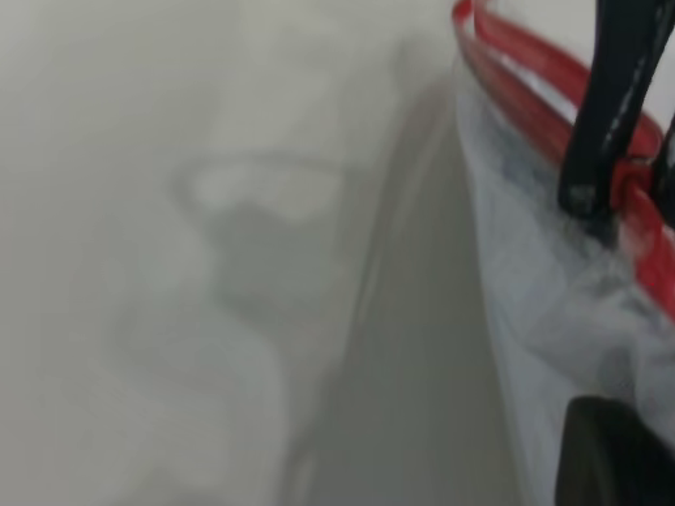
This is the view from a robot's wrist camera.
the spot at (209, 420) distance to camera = 24.4cm
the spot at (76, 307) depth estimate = 26.2cm
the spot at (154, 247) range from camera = 28.4cm
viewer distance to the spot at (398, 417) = 25.7cm
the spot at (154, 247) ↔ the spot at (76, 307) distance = 3.6cm
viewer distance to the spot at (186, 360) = 25.8cm
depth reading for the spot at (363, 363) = 26.8cm
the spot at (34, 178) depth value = 29.3cm
